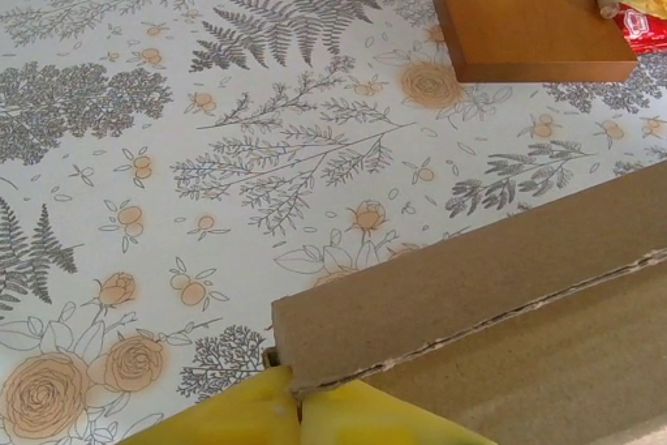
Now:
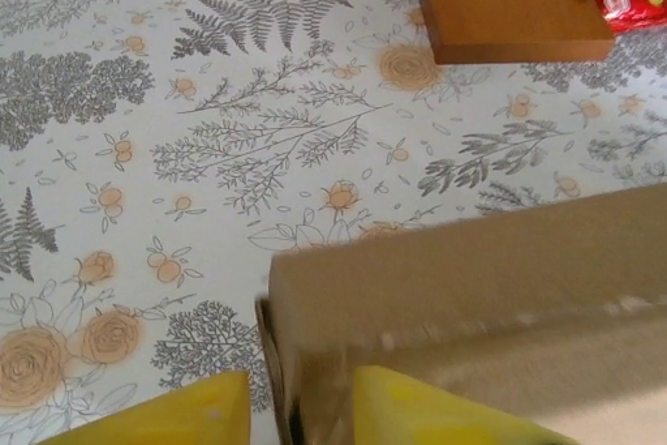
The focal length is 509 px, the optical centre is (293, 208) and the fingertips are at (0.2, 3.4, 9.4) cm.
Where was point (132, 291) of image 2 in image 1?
[155, 315]
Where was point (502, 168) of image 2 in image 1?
[529, 190]
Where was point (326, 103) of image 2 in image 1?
[349, 121]
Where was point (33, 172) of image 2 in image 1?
[49, 188]
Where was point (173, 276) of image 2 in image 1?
[198, 298]
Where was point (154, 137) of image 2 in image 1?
[174, 153]
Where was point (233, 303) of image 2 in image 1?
[261, 328]
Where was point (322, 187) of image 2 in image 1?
[348, 207]
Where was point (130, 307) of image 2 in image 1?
[154, 331]
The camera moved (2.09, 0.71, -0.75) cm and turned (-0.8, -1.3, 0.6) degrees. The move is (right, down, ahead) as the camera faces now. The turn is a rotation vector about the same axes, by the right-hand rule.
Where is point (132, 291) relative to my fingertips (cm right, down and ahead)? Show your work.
Match in image 1: (155, 315)
Lens distortion: small
With the camera's turn undone = (155, 315) rotated by (0.8, 1.3, -0.6) degrees = (169, 308)
Parallax in x = 169 - 132 = 37 px
Pixels from centre = 169 - 293 = -124 px
Depth = (focal length * move right - pixels from centre * move ahead) / parallax = (509 * 2.09 - (-124) * (-0.75)) / 37 = (1063.81 - 93) / 37 = 970.81 / 37 = 26.2 cm
Right of the camera = (x - centre x) * depth / focal length = (132 - 293) * 26.2 / 509 = -8.3 cm
Down from the camera = (y - centre y) * depth / focal length = (291 - 208) * 26.2 / 509 = 4.3 cm
Offset = (right, down, depth) - fingertips = (-8.3, 4.3, 26.2) - (0.2, 3.4, 9.4) = (-8.5, 0.9, 16.8) cm
Between the fingers? no
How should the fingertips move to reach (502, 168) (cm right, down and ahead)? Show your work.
Match in image 1: (529, 190)
Lens distortion: small
With the camera's turn undone = (529, 190) rotated by (0.8, 1.3, -0.6) degrees = (543, 180)
Parallax in x = 543 - 502 = 41 px
Pixels from centre = 543 - 293 = 250 px
Depth = (focal length * move right - pixels from centre * move ahead) / parallax = (509 * 2.09 - 250 * (-0.75)) / 41 = (1063.81 - (-187.5)) / 41 = 1251.31 / 41 = 30.5 cm
Right of the camera = (x - centre x) * depth / focal length = (502 - 293) * 30.5 / 509 = 12.5 cm
Down from the camera = (y - centre y) * depth / focal length = (168 - 208) * 30.5 / 509 = -2.4 cm
Offset = (right, down, depth) - fingertips = (12.5, -2.4, 30.5) - (0.2, 3.4, 9.4) = (12.3, -5.8, 21.1) cm
Between the fingers? no
